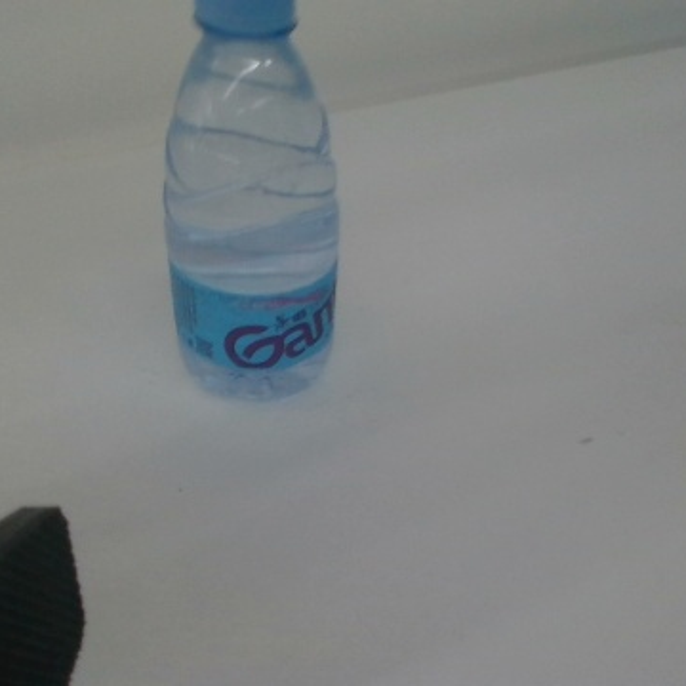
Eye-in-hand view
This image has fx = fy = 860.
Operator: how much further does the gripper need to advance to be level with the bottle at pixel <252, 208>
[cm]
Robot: 19.2 centimetres
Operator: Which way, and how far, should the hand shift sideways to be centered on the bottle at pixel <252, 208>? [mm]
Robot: Left by 46 millimetres
